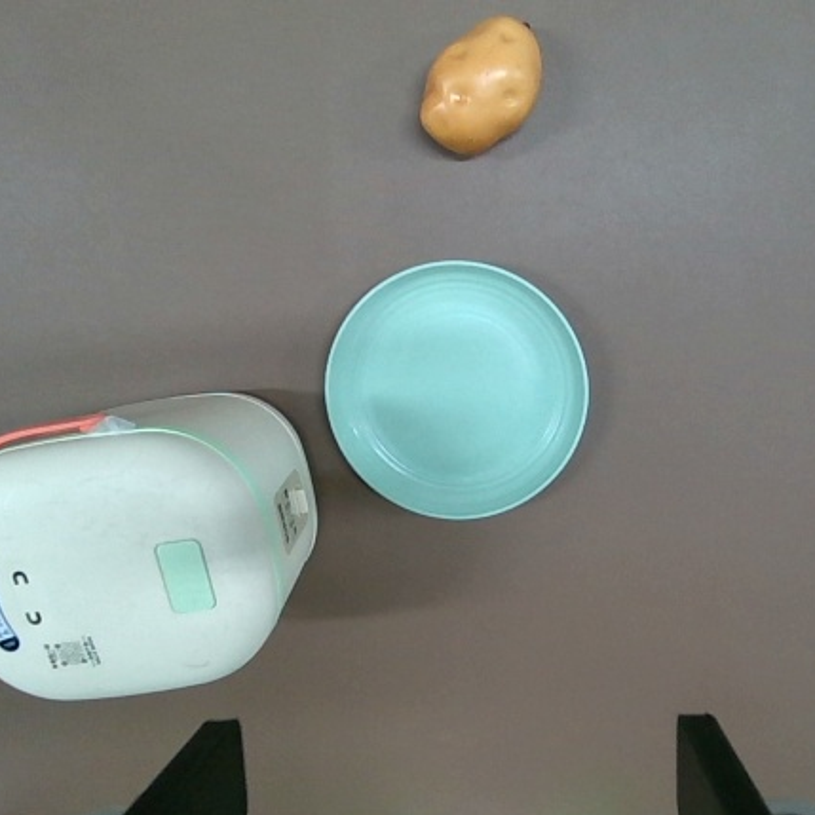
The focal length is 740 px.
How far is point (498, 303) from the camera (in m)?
0.550
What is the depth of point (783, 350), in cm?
57.6
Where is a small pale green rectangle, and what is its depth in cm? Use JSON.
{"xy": [185, 574], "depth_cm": 41.8}
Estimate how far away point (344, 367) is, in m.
0.555
